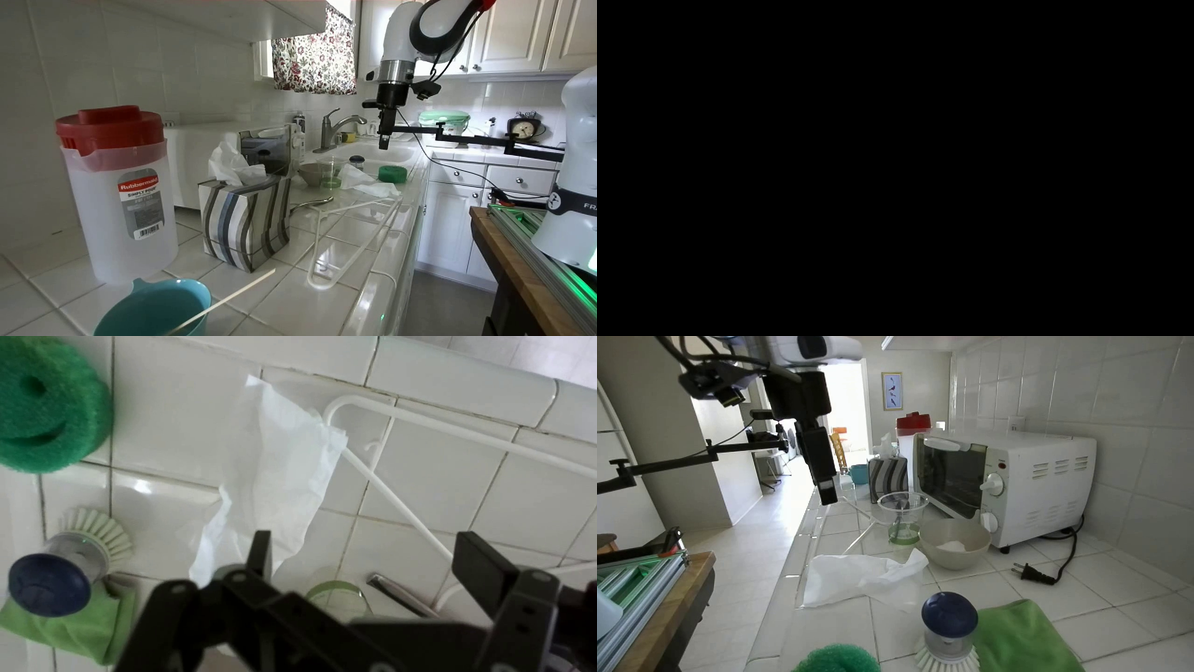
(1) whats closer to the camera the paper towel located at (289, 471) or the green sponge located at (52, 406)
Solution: The nearer one is the green sponge.
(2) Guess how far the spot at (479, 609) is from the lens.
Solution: That's 37.5 centimeters.
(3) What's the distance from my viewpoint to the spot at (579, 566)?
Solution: 35.2 centimeters from the camera.
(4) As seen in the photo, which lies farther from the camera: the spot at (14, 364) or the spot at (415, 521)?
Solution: The spot at (415, 521), I'd say.
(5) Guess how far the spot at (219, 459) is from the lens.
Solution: The camera is 29.5 centimeters from the spot at (219, 459).
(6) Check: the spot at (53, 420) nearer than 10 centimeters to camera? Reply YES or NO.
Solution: NO
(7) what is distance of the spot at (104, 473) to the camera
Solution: The depth is 29.6 centimeters.
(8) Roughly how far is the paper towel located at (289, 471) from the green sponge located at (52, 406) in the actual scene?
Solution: I'd say 17.8 centimeters.
